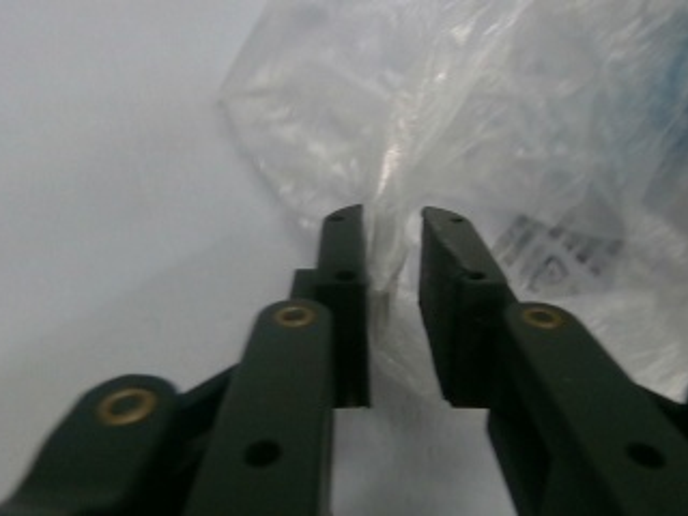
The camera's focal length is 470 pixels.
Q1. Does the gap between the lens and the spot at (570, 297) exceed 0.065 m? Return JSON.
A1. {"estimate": true}

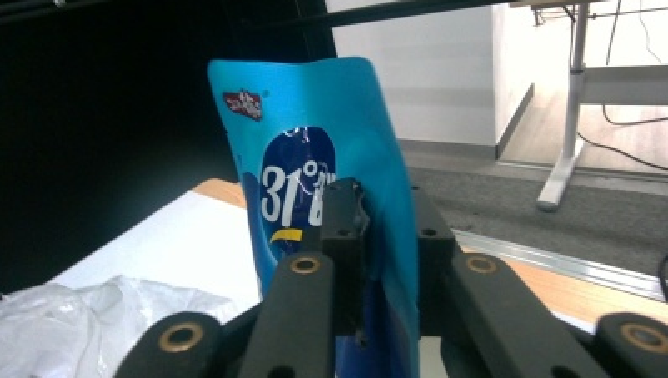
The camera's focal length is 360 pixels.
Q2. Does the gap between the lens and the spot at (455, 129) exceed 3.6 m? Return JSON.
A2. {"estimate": false}

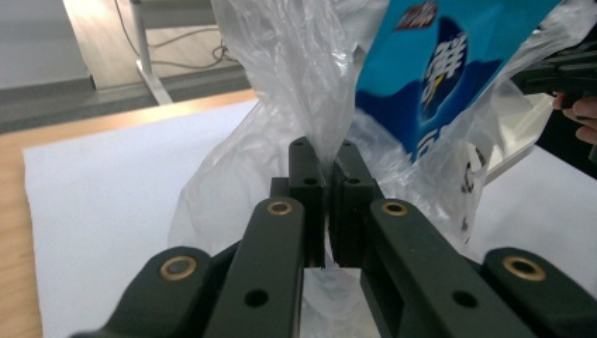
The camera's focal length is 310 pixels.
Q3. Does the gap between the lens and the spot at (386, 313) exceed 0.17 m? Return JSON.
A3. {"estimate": false}

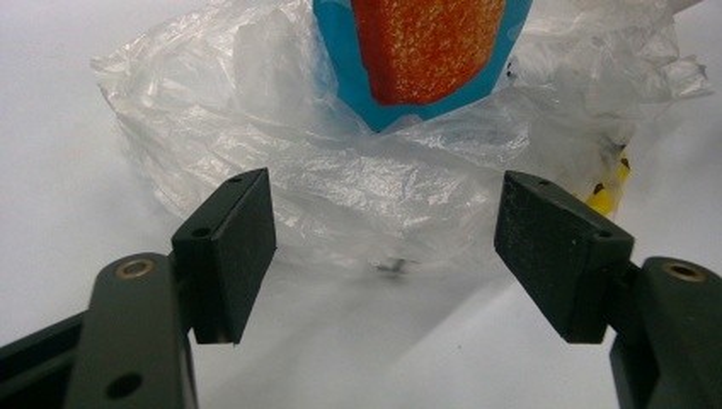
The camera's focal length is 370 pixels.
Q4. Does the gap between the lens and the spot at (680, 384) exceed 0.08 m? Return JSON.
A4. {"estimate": false}

